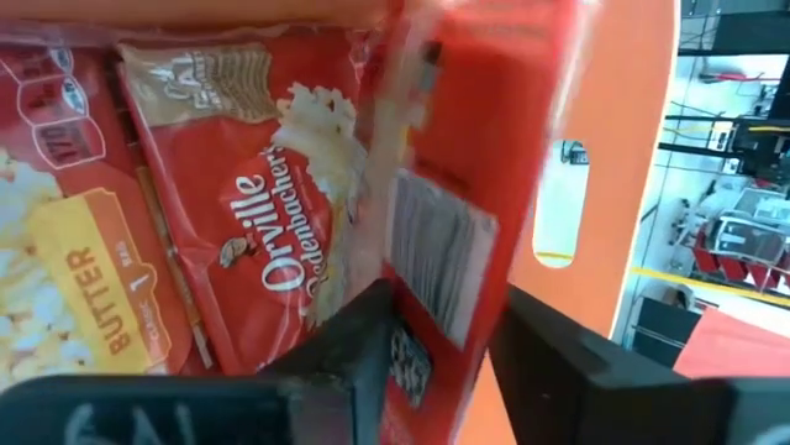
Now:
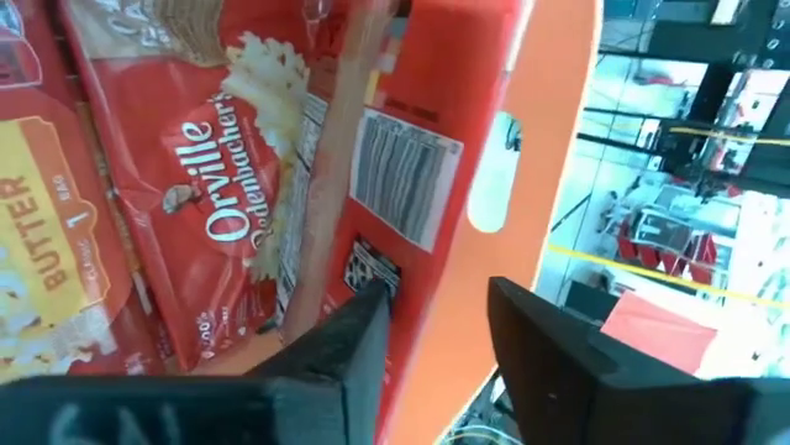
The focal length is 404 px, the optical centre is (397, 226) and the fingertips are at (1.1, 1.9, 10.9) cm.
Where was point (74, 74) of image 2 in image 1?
[135, 142]
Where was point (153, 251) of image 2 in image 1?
[211, 305]
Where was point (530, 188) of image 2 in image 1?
[603, 216]
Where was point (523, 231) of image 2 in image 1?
[599, 264]
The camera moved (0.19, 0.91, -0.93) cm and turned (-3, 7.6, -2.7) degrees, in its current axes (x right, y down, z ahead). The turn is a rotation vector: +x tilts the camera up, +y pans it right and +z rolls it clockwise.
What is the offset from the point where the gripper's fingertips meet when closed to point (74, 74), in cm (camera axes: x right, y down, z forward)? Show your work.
Match in image 1: (135, 142)
Lens distortion: small
With the camera's turn undone = (135, 142) rotated by (3, -7.6, 2.7) degrees = (52, 94)
Shift in x = 52 − 74 = -22 px
Pixels from centre = 52 − 397 = -345 px
Depth = (focal length × move right − pixels from centre × move ahead) / shift = (404 × 0.19 − (-345) × (-0.93)) / (-22) = (76.76 − 320.85) / (-22) = -244.09 / (-22) = 11.1 cm
Right of the camera = (x − centre x) × depth / focal length = (74 − 397) × 11.1 / 404 = -8.9 cm
Down from the camera = (y − centre y) × depth / focal length = (74 − 226) × 11.1 / 404 = -4.2 cm
Offset = (right, down, depth) − fingertips = (-8.9, -4.2, 11.1) − (1.1, 1.9, 10.9) = (-10.0, -6.1, 0.2) cm
Would closing now pinch that exact spot? no
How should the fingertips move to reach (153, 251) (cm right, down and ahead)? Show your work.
Match in image 1: (211, 305)
Lens distortion: small
With the camera's turn undone = (211, 305) rotated by (3, -7.6, 2.7) degrees = (140, 278)
Shift in y = 278 − 251 = 27 px
Pixels from centre = 278 − 226 = 52 px
Depth = (focal length × move down − pixels from centre × move ahead) / shift = (404 × 0.91 − 52 × (-0.93)) / 27 = (367.64 − (-48.36)) / 27 = 416 / 27 = 15.4 cm
Right of the camera = (x − centre x) × depth / focal length = (153 − 397) × 15.4 / 404 = -9.3 cm
Down from the camera = (y − centre y) × depth / focal length = (251 − 226) × 15.4 / 404 = 1.0 cm
Offset = (right, down, depth) − fingertips = (-9.3, 1.0, 15.4) − (1.1, 1.9, 10.9) = (-10.4, -0.9, 4.5) cm
Would closing now pinch that exact spot? no
